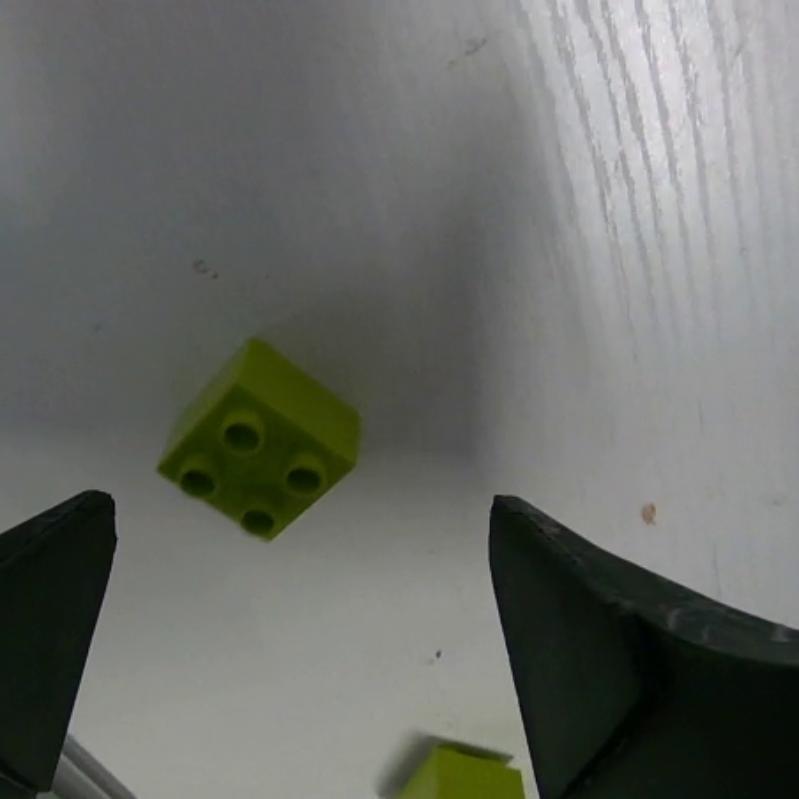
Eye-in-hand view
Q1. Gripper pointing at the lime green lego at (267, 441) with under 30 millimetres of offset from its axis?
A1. Yes.

